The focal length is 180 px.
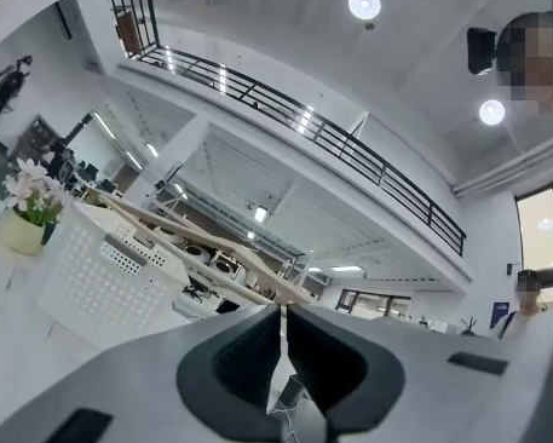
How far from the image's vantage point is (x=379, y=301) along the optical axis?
463.3 cm

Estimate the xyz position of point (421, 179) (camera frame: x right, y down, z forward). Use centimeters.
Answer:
(311.0, -88.3, 324.8)

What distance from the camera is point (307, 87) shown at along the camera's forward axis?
3.412 m

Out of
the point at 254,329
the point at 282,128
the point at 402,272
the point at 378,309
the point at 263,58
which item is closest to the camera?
the point at 254,329

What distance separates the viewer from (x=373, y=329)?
69mm

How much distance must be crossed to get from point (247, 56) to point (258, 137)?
2.784m

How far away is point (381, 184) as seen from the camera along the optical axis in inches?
106.44

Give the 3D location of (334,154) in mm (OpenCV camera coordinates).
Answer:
(858, -993, 2532)

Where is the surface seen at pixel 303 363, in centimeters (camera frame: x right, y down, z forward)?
(1.5, 8.2, 8.9)

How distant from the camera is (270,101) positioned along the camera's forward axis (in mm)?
2773

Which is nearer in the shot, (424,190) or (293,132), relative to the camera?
(293,132)

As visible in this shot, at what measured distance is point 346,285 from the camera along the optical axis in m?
5.789

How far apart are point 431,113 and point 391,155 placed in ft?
4.110

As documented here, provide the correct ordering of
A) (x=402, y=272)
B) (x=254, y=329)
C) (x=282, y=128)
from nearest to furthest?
(x=254, y=329), (x=282, y=128), (x=402, y=272)

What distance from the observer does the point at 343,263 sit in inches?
184.35

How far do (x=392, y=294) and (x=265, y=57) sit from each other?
6.521 meters

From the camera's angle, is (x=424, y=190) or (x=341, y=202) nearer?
(x=341, y=202)

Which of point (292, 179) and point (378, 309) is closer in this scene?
point (292, 179)

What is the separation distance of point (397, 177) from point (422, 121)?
149.3 centimetres

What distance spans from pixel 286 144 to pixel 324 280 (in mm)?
5215

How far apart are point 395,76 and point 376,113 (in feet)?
2.788

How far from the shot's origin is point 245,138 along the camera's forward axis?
222.9 centimetres

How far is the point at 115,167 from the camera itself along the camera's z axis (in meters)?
4.337
